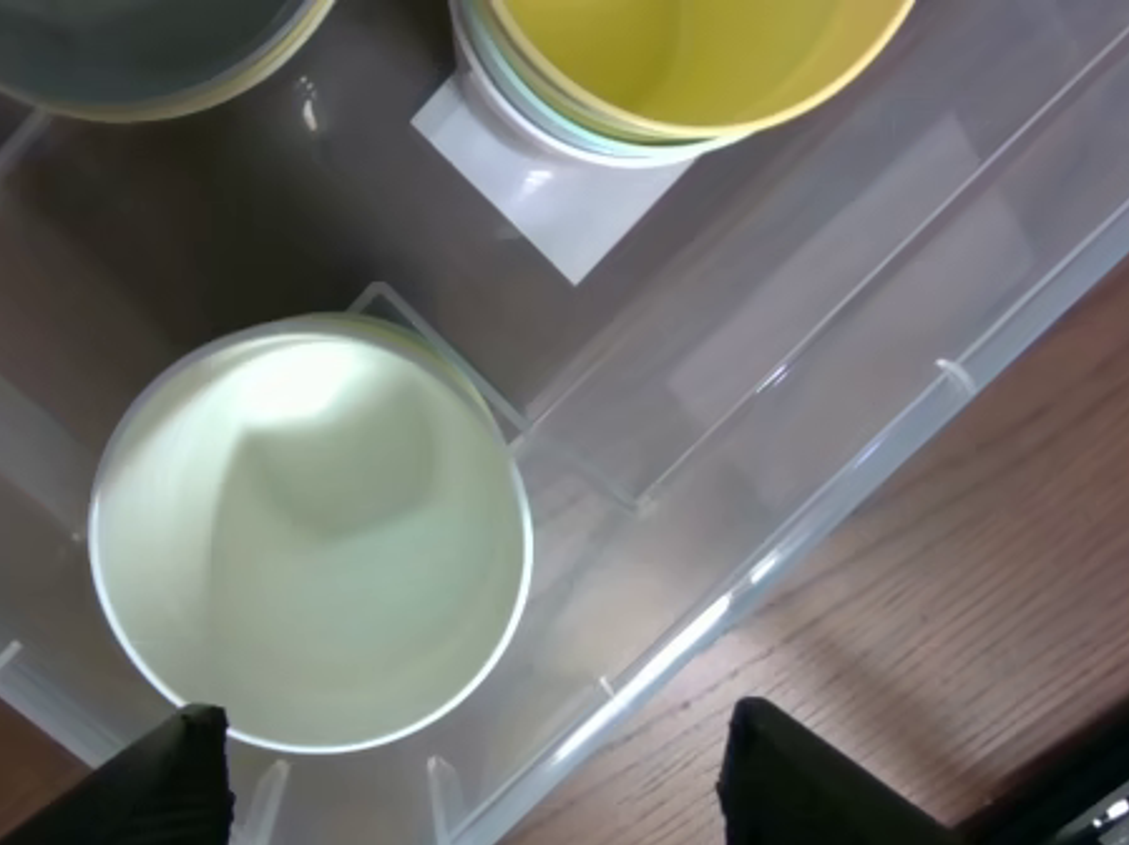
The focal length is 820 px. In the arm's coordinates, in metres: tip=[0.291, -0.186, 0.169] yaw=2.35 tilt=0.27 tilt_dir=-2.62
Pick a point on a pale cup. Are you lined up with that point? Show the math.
Pale cup: pixel (308, 534)
Where the gripper would land: (430, 570)
Offset right in the picture ≈ -0.023 m
Offset up in the picture ≈ 0.005 m
Picture right, in the arm's axes = (cos(yaw), sin(yaw)) = (cos(2.35), sin(2.35)) = (-0.703, 0.711)
Picture up, in the arm's axes = (-sin(yaw), cos(yaw)) = (-0.711, -0.703)
Move = offset right * picture right + offset up * picture up = -0.023 * (-0.703, 0.711) + 0.005 * (-0.711, -0.703) = (0.013, -0.020) m
Target = tip + move = (0.291, -0.186) + (0.013, -0.020) = (0.304, -0.206) m
Length of the move = sqrt(0.013^2 + (-0.020)^2) = 0.024 m
Lined up (within 0.02 m)? 0.024 >= 0.02, so no
